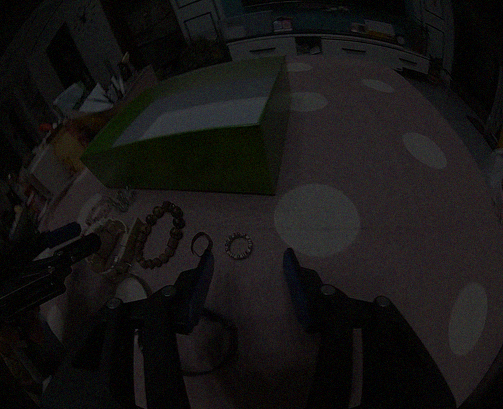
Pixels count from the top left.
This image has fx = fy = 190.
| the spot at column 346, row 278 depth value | 11.8 cm |
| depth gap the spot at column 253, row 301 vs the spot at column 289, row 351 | 2.7 cm |
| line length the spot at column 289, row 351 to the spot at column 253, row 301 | 4.6 cm |
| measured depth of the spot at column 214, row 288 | 13.7 cm |
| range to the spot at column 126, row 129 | 27.8 cm |
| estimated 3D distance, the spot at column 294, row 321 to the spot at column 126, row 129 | 36.8 cm |
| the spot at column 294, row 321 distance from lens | 11.1 cm |
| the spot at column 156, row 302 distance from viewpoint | 6.8 cm |
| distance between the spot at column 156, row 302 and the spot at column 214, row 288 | 7.4 cm |
